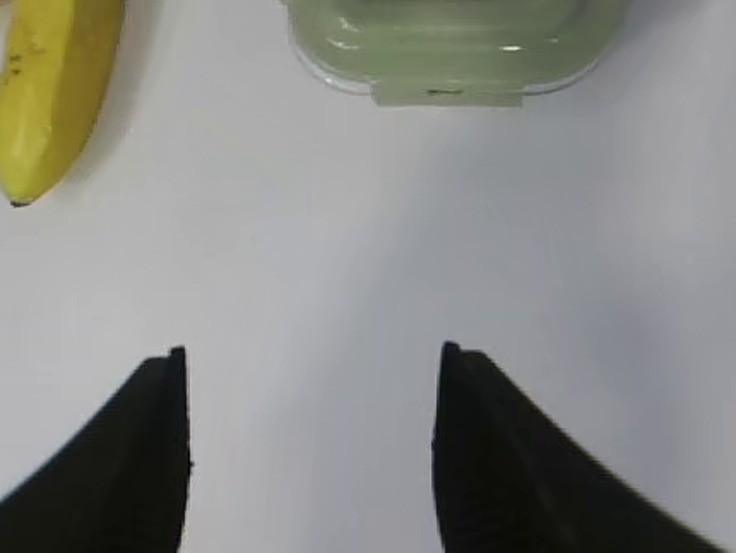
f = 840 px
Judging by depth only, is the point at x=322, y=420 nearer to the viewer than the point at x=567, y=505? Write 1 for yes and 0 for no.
0
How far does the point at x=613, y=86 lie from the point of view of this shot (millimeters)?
That's 294mm.
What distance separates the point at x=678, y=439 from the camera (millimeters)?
It's 294mm away.
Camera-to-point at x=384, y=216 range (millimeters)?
About 310mm.
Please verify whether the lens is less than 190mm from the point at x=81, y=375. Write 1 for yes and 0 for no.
0
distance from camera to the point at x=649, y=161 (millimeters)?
Approximately 293mm.
